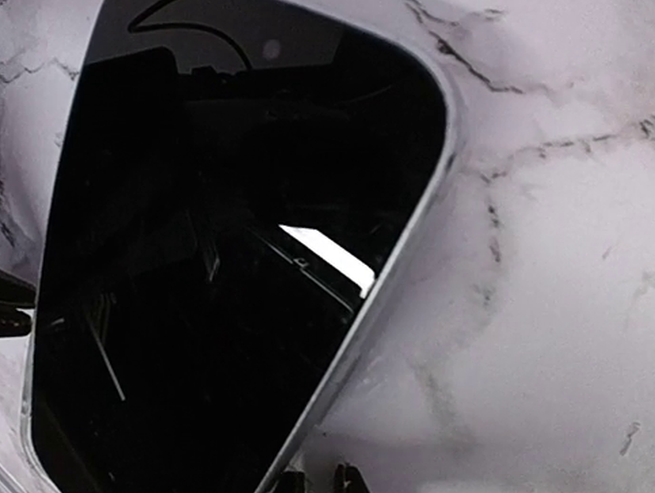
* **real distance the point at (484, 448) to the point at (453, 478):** 10 mm
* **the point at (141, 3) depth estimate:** 68 mm
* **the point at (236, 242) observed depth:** 69 mm
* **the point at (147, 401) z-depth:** 83 mm
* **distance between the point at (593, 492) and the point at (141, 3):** 127 mm
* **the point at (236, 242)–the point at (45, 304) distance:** 60 mm
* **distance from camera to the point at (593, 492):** 77 mm
